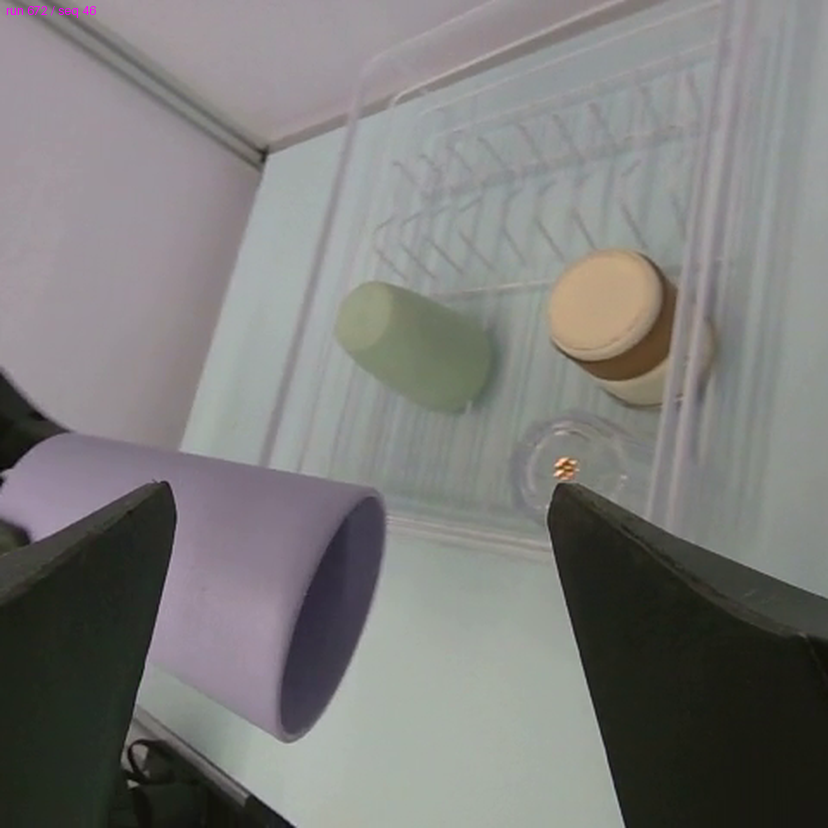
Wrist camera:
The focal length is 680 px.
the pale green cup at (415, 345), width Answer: roughly 2.7 inches
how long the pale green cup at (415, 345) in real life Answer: Roughly 4.9 inches at its longest.
